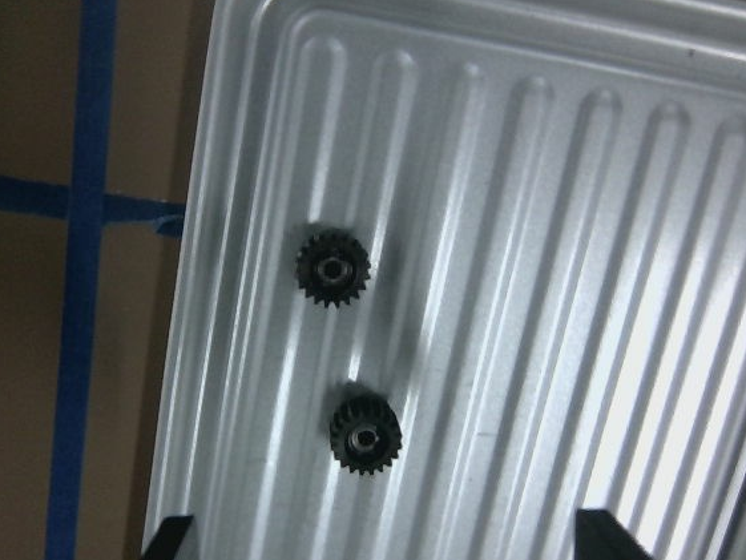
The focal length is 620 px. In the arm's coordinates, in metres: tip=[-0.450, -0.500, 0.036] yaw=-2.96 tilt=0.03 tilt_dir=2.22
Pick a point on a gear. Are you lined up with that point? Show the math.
Gear: at (365, 423)
Spot straight below the gripper: (372, 466)
Offset right in the image ≈ -0.003 m
Offset up in the image ≈ 0.019 m
Image right, in the arm's axes = (cos(yaw), sin(yaw)) = (cos(-2.96), sin(-2.96)) = (-0.984, -0.181)
Image up, in the arm's axes = (-sin(yaw), cos(yaw)) = (0.181, -0.984)
Move = offset right × image right + offset up × image up = -0.003 × (-0.984, -0.181) + 0.019 × (0.181, -0.984) = (0.006, -0.018) m
Target = tip + move = (-0.450, -0.500) + (0.006, -0.018) = (-0.444, -0.518) m
Length of the move = √(0.006² + (-0.018)²) = 0.019 m
Lined up (within 0.02 m)? 0.019 < 0.02, so yes
